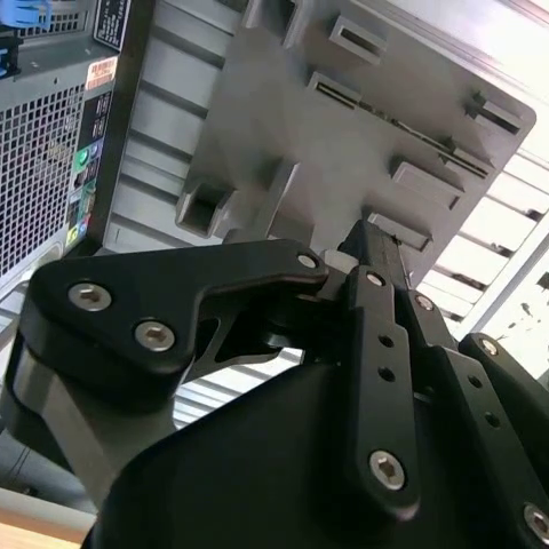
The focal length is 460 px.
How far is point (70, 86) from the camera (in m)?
0.261
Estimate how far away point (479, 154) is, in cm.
33.7
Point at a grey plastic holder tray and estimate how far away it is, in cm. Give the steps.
Pixel: (398, 136)
Endpoints: (213, 94), (488, 186)
Size in the image = sqrt((488 - 213)^2 + (186 - 94)^2) = 290 px
Physical size ≈ 21.7 cm
Depth = focal length * physical size / size in the image = 460 * 21.7 / 290 = 34.4 cm
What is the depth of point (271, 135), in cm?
34.0
